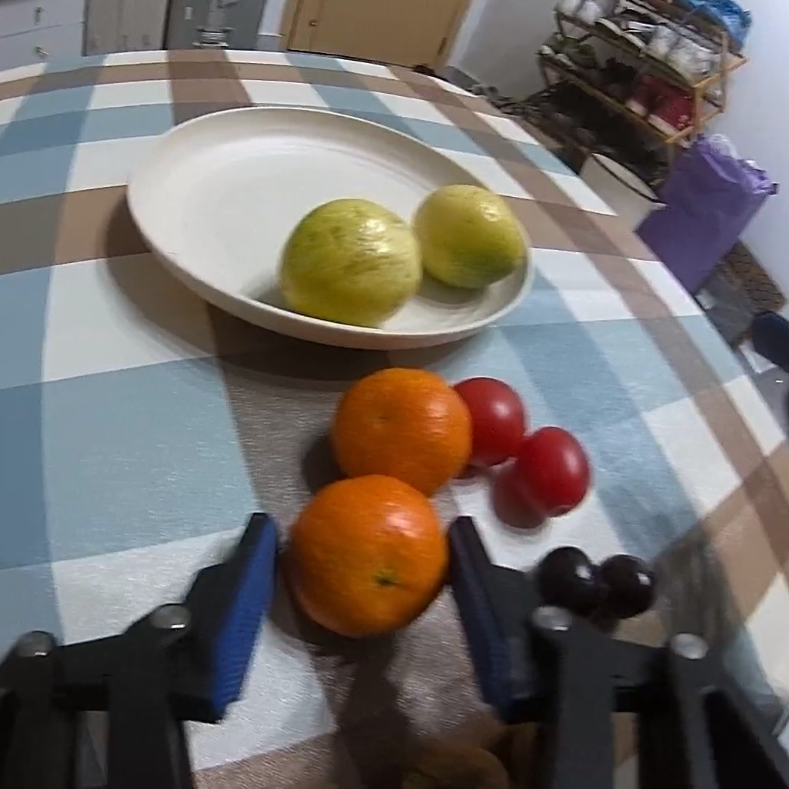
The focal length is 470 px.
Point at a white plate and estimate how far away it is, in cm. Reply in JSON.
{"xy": [218, 198], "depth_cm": 21.2}
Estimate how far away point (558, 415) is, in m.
0.196
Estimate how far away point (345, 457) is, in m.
0.133
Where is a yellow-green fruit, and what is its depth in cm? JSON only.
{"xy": [350, 264], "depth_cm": 14.7}
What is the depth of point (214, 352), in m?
0.164
